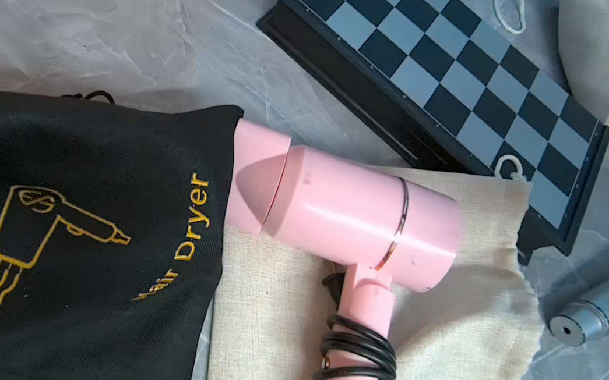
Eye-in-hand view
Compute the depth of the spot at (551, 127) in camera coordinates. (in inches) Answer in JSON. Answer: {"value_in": 16.6}
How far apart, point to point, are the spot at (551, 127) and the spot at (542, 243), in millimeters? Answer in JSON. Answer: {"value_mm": 110}
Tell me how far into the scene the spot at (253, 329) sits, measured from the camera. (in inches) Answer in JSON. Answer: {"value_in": 10.7}
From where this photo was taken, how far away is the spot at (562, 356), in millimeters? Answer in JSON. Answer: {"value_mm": 381}
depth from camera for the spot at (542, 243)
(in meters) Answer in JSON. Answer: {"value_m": 0.376}
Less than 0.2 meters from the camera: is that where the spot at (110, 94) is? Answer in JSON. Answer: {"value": false}
